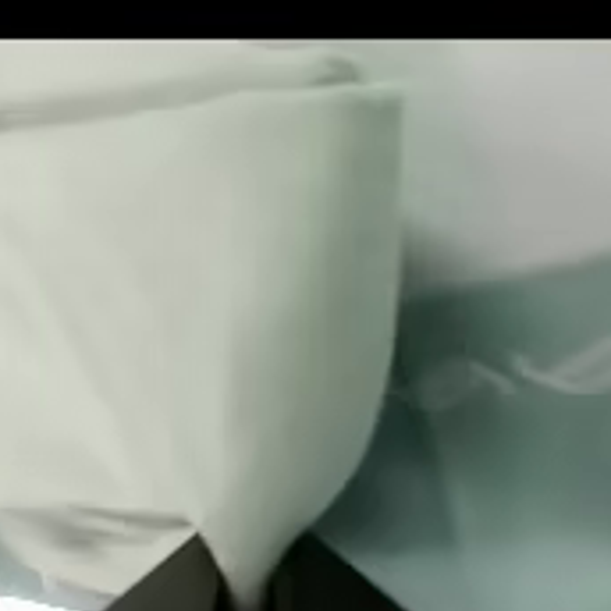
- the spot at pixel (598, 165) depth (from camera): 13.1 cm
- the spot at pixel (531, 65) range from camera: 13.3 cm
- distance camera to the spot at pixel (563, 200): 13.6 cm
